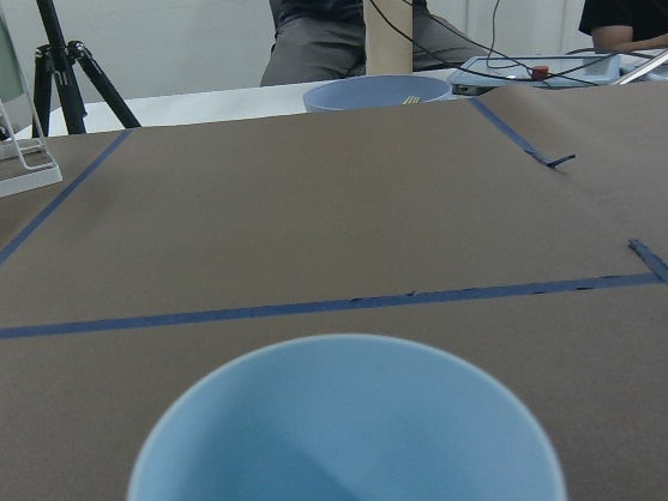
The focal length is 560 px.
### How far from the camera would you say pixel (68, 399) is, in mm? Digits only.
247

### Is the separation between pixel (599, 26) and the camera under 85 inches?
Yes

